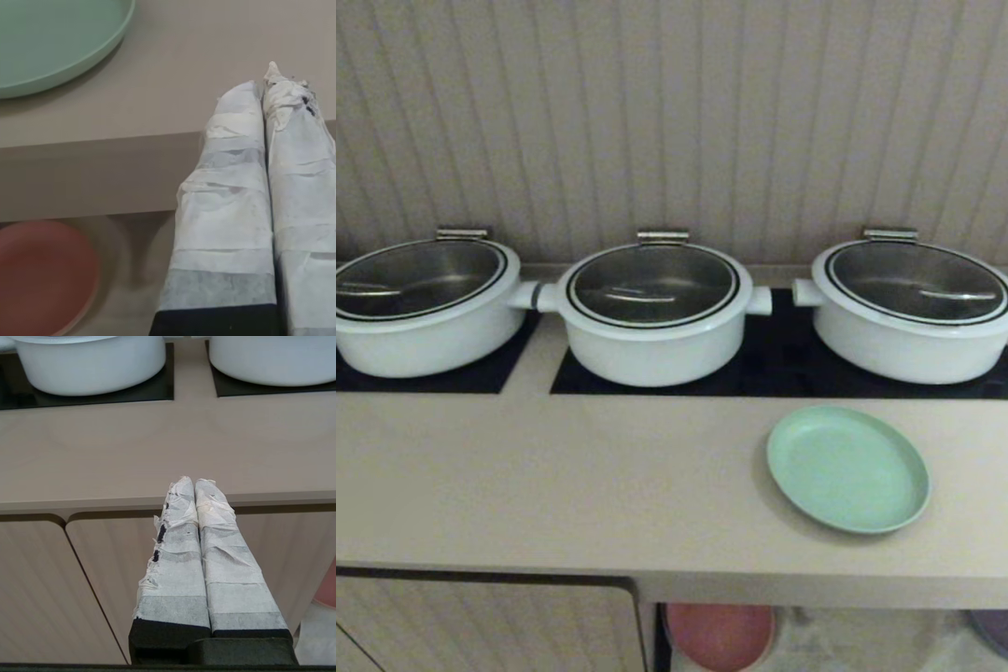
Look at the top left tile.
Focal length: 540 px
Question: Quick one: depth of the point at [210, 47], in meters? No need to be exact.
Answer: I'd estimate 0.41 m.

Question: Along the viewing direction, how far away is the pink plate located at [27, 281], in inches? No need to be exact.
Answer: Roughly 31 in.

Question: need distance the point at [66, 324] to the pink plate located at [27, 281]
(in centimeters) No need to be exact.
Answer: Best guess: 10 cm.

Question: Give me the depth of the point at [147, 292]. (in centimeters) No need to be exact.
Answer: The camera is 76 cm from the point at [147, 292].

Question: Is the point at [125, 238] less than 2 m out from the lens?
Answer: yes

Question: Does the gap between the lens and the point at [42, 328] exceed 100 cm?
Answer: no

